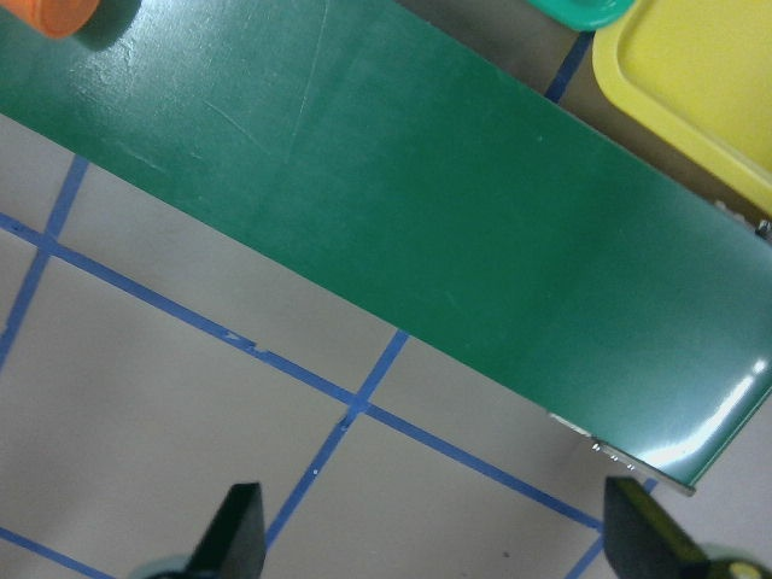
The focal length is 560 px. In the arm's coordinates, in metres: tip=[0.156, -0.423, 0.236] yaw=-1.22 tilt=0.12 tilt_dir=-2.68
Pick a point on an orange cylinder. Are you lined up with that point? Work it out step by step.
Orange cylinder: at (57, 18)
Spot straight below the gripper: (405, 321)
Gap right in the picture: about -0.162 m
Gap up in the picture: about 0.162 m
Picture right, in the arm's axes = (cos(yaw), sin(yaw)) = (cos(-1.22), sin(-1.22)) = (0.344, -0.939)
Picture up, in the arm's axes = (-sin(yaw), cos(yaw)) = (0.939, 0.344)
Move = gap right * picture right + gap up * picture up = -0.162 * (0.344, -0.939) + 0.162 * (0.939, 0.344) = (0.096, 0.208) m
New position = tip + move = (0.156, -0.423) + (0.096, 0.208) = (0.252, -0.215) m
Length of the move = sqrt(0.096^2 + 0.208^2) = 0.229 m
Lined up (within 0.02 m)? 0.229 >= 0.02, so no
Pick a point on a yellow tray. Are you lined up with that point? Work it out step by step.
Yellow tray: at (684, 65)
Spot straight below the gripper: (405, 321)
Gap right in the picture: about 0.181 m
Gap up in the picture: about 0.145 m
Picture right, in the arm's axes = (cos(yaw), sin(yaw)) = (cos(-1.22), sin(-1.22)) = (0.344, -0.939)
Picture up, in the arm's axes = (-sin(yaw), cos(yaw)) = (0.939, 0.344)
Move = gap right * picture right + gap up * picture up = 0.181 * (0.344, -0.939) + 0.145 * (0.939, 0.344) = (0.198, -0.120) m
New position = tip + move = (0.156, -0.423) + (0.198, -0.120) = (0.354, -0.543) m
Length of the move = sqrt(0.198^2 + (-0.120)^2) = 0.232 m
Lined up (within 0.02 m)? 0.232 >= 0.02, so no
